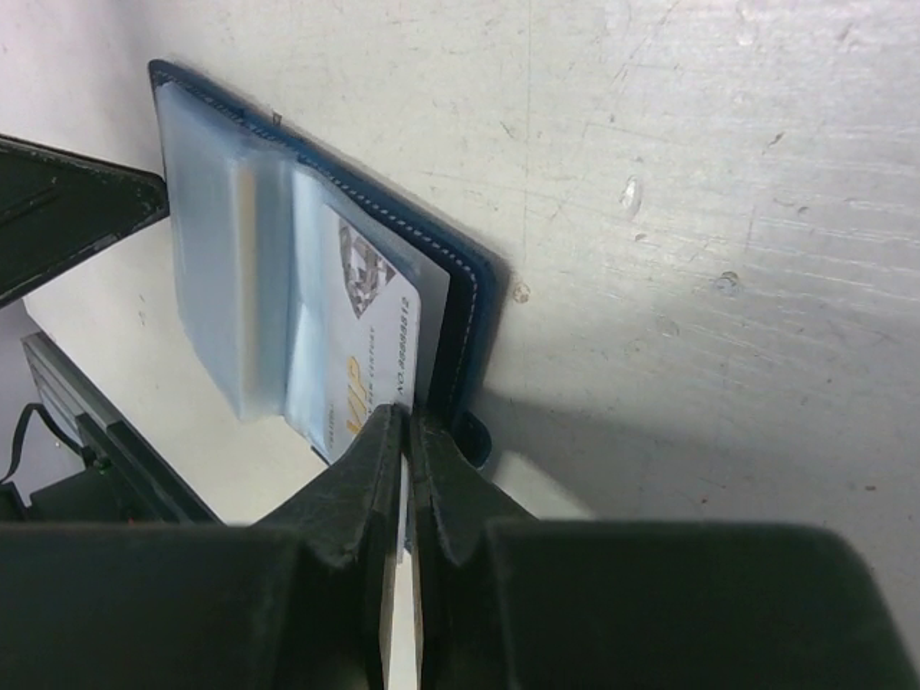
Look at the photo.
Q1. To list the pockets at pixel (x=220, y=245) after the card at pixel (x=380, y=338) when naming things across the image from one edge to the other, which edge, right or left, do you begin at?
A1. right

Q2. If a vertical line is drawn on the image halfway between the pockets at pixel (x=220, y=245) and the card at pixel (x=380, y=338), is the card at pixel (x=380, y=338) to its left or right?
A2. right

